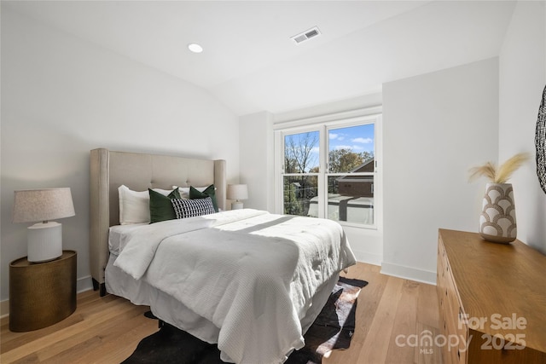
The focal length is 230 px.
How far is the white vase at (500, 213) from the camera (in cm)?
143.6
